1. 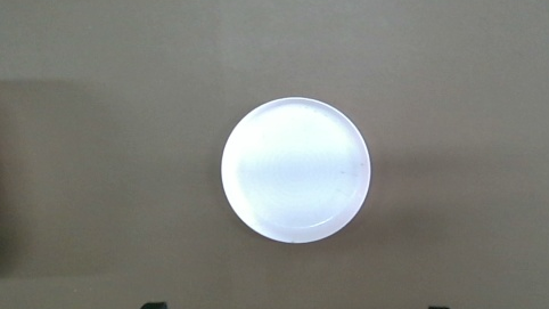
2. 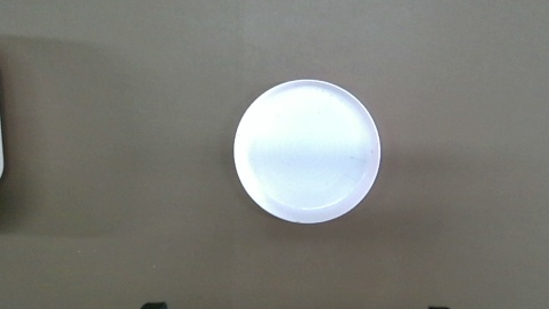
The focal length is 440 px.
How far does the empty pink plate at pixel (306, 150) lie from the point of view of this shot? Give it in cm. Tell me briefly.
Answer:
The z-distance from the camera to the empty pink plate at pixel (306, 150) is 57.2 cm.
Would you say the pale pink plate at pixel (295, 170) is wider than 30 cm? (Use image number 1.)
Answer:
No
